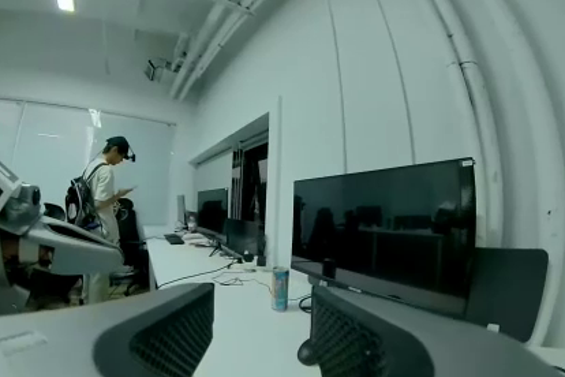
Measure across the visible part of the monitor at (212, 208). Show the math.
True span ≈ 32.2 cm
Endpoints: (212, 190), (212, 234)
Span in pixels = 234 - 190 = 44 px
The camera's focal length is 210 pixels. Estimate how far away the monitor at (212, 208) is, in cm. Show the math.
Distance = focal length · true span / span in pixels = 210 · 32.2 / 44 = 153.7 cm
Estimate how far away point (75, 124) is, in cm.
220.5
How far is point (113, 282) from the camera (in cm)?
216.5
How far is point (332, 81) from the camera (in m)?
0.970
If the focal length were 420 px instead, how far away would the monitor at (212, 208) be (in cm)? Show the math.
Distance = focal length · true span / span in pixels = 420 · 32.2 / 44 = 307.4 cm
